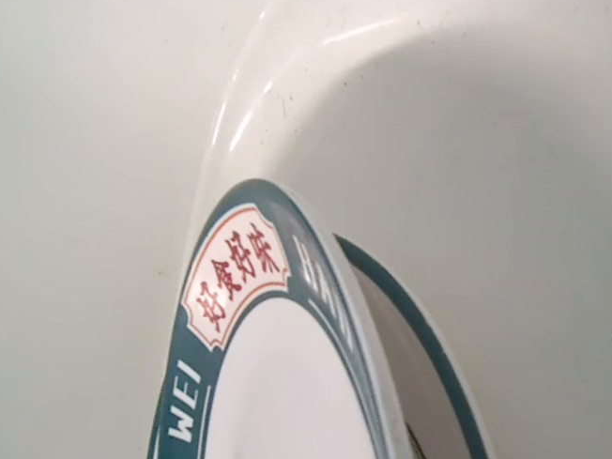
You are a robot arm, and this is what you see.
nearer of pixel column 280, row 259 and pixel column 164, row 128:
pixel column 280, row 259
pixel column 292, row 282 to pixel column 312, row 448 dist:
4 centimetres
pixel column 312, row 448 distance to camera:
16 centimetres
